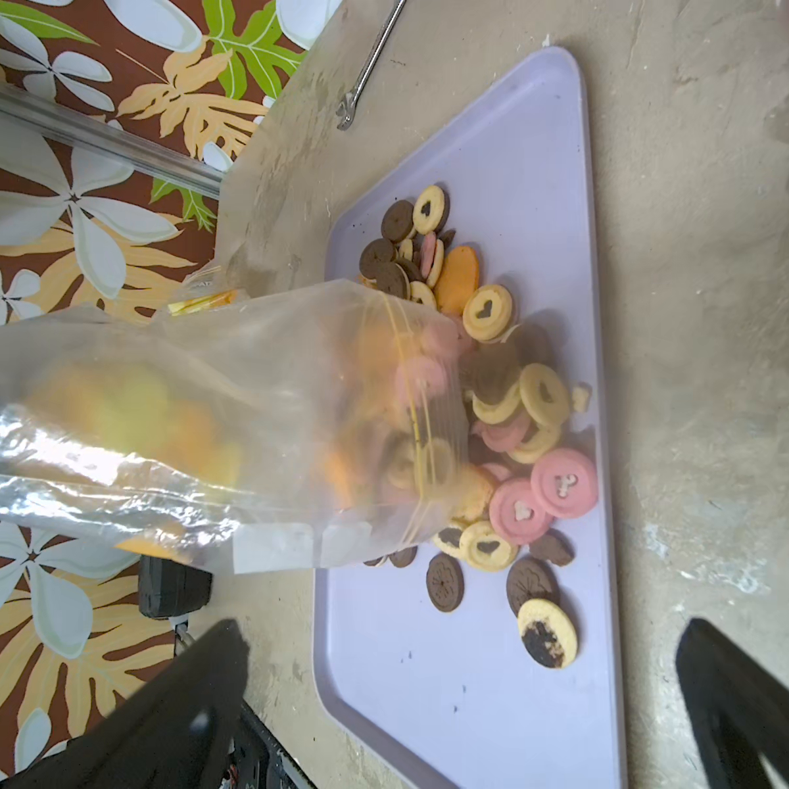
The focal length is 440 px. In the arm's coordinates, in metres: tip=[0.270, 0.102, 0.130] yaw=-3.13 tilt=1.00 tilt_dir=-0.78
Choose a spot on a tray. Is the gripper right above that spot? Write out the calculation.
Tray: pixel (432, 686)
Spot straight below the gripper: (685, 572)
Error right in the picture: about -0.154 m
Error up in the picture: about -0.083 m
Picture right, in the arm's axes = (cos(yaw), sin(yaw)) = (cos(-3.13), sin(-3.13)) = (-1.000, -0.012)
Picture up, in the arm's axes = (-sin(yaw), cos(yaw)) = (0.012, -1.000)
Move = error right * picture right + error up * picture up = -0.154 * (-1.000, -0.012) + (-0.083) * (0.012, -1.000) = (0.153, 0.085) m
Goal = tip + move = (0.270, 0.102) + (0.153, 0.085) = (0.423, 0.187) m
Length of the move = sqrt(0.153^2 + 0.085^2) = 0.175 m
Lined up (within 0.02 m)? 0.175 >= 0.02, so no
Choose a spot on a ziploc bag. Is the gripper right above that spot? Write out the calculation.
Ziploc bag: pixel (248, 436)
Spot straight below the gripper: (685, 572)
Error right in the picture: about -0.110 m
Error up in the picture: about 0.047 m
Picture right, in the arm's axes = (cos(yaw), sin(yaw)) = (cos(-3.13), sin(-3.13)) = (-1.000, -0.012)
Picture up, in the arm's axes = (-sin(yaw), cos(yaw)) = (0.012, -1.000)
Move = error right * picture right + error up * picture up = -0.110 * (-1.000, -0.012) + 0.047 * (0.012, -1.000) = (0.111, -0.046) m
Goal = tip + move = (0.270, 0.102) + (0.111, -0.046) = (0.381, 0.056) m
Length of the move = sqrt(0.111^2 + (-0.046)^2) = 0.120 m
Lined up (within 0.02 m)? 0.120 >= 0.02, so no
